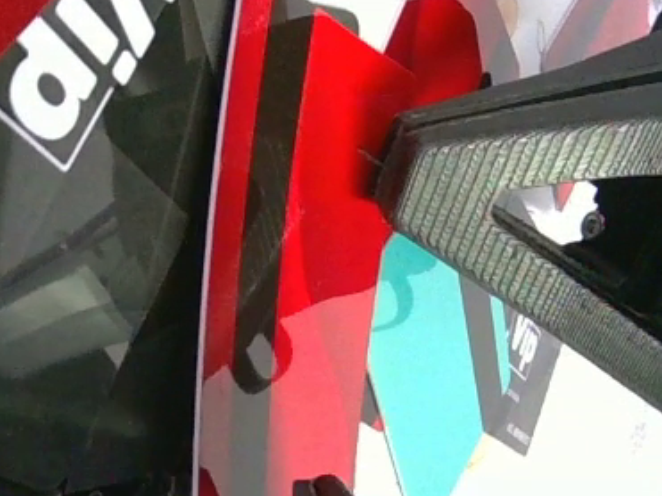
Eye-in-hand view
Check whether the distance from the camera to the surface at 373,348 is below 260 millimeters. Yep
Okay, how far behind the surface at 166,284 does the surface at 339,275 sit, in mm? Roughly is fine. 36
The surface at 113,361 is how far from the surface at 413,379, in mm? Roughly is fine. 89
